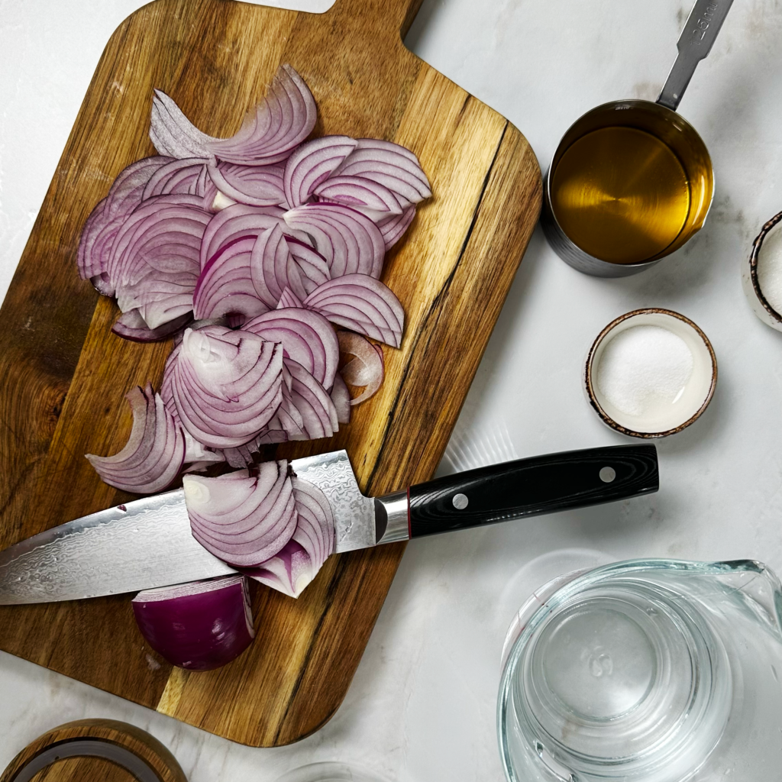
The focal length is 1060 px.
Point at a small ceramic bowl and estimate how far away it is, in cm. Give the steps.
Position in the image: (683, 400)
Endpoints: (608, 424), (702, 331)
Size in the image = √((702 - 608)² + (424 - 331)²) = 132 px
Real size ≈ 6.1 cm
Depth = focal length × real size / size in the image = 1060 × 6.1 / 132 = 49.0 cm
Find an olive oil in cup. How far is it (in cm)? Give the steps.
Position in the image: (621, 194)
Endpoints: (569, 147), (673, 242)
Size in the image = √((673 - 569)² + (242 - 147)²) = 141 px
Real size ≈ 6.5 cm
Depth = focal length × real size / size in the image = 1060 × 6.5 / 141 = 48.9 cm
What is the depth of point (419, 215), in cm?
48.0
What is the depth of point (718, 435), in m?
0.514
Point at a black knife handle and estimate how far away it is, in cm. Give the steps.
Position in the image: (533, 486)
Endpoints: (412, 510), (655, 463)
Size in the image = √((655 - 412)² + (510 - 463)²) = 248 px
Real size ≈ 10.7 cm
Depth = focal length × real size / size in the image = 1060 × 10.7 / 248 = 45.7 cm
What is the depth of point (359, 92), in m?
0.479
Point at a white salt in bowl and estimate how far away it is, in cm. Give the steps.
Position in the image: (650, 373)
Endpoints: (590, 403), (709, 343)
Size in the image = √((709 - 590)² + (403 - 343)²) = 133 px
Real size ≈ 6.2 cm
Depth = focal length × real size / size in the image = 1060 × 6.2 / 133 = 49.4 cm
